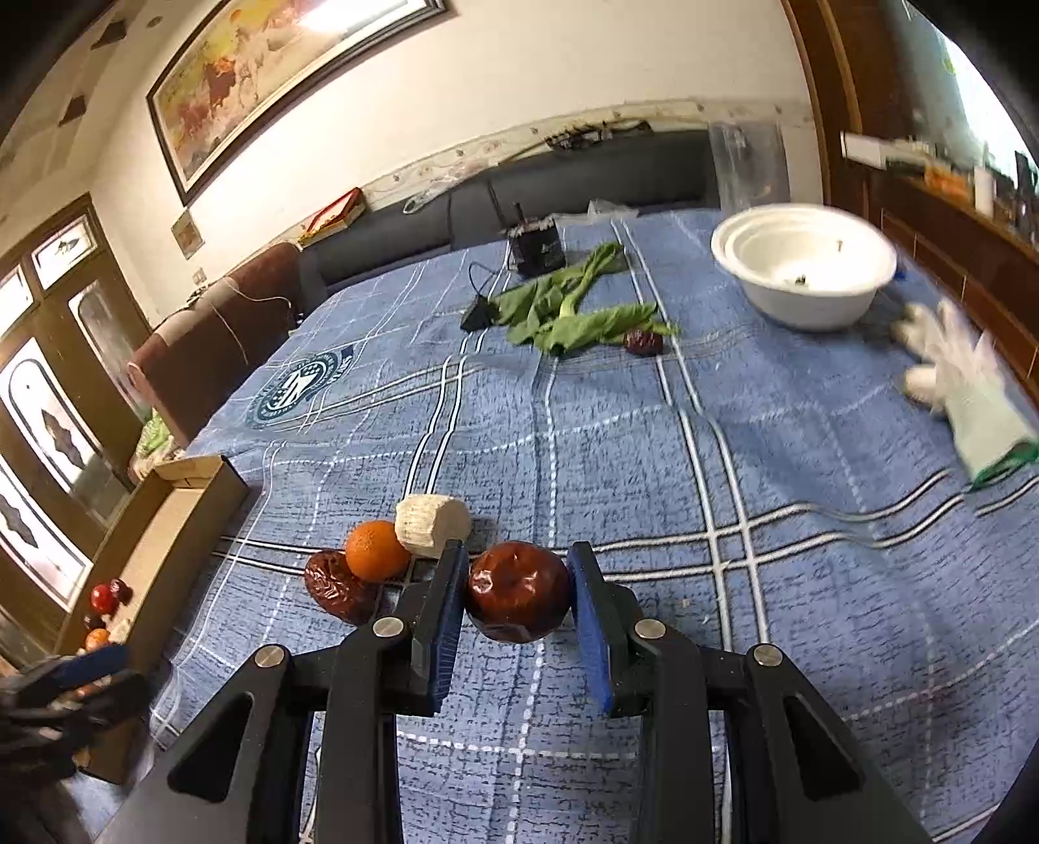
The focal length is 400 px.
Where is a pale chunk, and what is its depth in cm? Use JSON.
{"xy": [431, 524], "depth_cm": 16.5}
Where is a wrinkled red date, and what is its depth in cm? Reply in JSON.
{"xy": [338, 587], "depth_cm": 16.4}
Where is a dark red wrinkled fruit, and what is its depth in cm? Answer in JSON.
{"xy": [517, 591], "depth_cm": 9.8}
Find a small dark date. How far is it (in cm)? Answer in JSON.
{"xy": [642, 341], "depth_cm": 24.4}
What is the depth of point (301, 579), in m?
0.198
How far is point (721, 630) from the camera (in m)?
0.119
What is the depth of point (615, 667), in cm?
6.7
